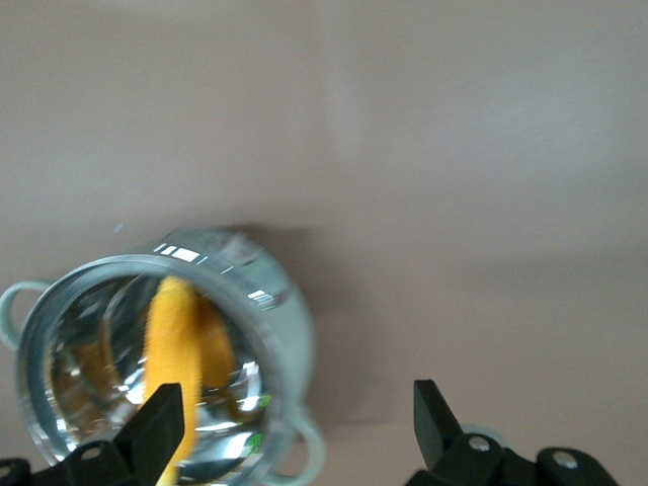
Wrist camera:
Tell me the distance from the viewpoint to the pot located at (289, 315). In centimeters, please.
~36.2cm.

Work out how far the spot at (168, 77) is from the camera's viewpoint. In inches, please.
~15.9in.

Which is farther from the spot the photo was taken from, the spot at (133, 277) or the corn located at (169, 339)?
The spot at (133, 277).

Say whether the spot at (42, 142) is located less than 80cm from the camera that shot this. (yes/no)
Yes.

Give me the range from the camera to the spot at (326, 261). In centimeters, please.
~41.7cm.

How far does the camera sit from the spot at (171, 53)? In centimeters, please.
~39.8cm.

